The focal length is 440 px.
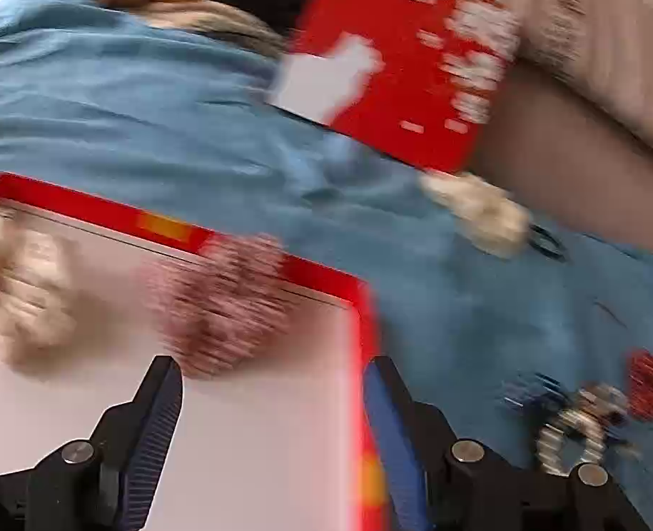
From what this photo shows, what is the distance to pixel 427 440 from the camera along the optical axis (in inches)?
3.18

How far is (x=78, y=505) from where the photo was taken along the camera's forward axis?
0.190 ft

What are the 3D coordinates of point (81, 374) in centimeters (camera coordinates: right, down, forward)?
(-12.2, 5.7, 19.3)

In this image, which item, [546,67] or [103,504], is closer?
[103,504]

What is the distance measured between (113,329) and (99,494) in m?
0.173

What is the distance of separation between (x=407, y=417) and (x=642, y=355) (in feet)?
1.460

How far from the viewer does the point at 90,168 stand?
0.302 m

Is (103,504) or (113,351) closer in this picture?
(103,504)

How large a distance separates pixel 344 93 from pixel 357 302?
0.943ft

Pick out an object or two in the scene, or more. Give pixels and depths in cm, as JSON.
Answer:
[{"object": "red-rimmed tray", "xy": [367, 525], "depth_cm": 18.2}]

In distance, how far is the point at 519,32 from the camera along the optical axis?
47.3cm

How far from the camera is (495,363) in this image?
327 mm

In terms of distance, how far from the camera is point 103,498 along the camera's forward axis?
62 mm

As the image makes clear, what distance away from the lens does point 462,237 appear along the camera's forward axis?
0.429 metres

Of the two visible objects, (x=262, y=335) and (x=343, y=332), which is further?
(x=343, y=332)

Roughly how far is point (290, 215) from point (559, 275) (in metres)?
0.324

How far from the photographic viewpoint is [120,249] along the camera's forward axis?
255mm

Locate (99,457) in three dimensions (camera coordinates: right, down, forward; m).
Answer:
(-0.042, 0.037, 0.069)
